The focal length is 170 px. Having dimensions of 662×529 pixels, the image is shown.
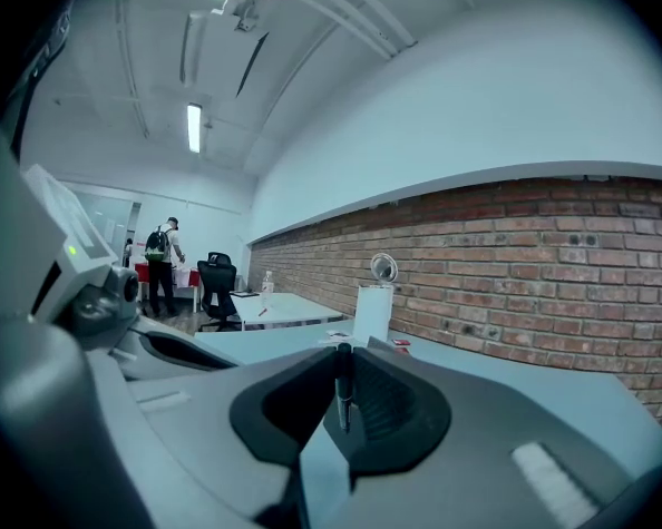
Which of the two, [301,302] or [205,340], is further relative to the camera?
[301,302]

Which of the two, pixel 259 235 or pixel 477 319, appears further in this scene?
pixel 259 235

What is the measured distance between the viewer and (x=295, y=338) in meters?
0.58

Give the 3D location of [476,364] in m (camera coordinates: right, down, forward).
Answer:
(0.450, 0.314, 0.369)

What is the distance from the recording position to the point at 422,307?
64.3 centimetres

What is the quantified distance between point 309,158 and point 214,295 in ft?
5.82

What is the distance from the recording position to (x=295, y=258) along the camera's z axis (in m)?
1.67

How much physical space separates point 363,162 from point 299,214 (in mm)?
747

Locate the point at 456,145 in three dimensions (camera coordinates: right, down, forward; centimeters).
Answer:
(46.9, -46.2, 46.6)

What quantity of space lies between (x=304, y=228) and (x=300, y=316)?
94.2cm

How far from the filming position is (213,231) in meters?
3.12

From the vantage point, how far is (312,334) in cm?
62.2

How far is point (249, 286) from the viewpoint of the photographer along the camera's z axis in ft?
10.90

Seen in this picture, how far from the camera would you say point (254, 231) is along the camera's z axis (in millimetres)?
2878

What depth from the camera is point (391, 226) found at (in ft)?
2.71

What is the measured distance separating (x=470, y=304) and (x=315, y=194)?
1.21m

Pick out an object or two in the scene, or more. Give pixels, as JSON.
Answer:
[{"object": "person", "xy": [156, 268]}, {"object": "slim dark pen", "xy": [342, 392]}]

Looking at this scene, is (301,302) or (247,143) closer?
(301,302)
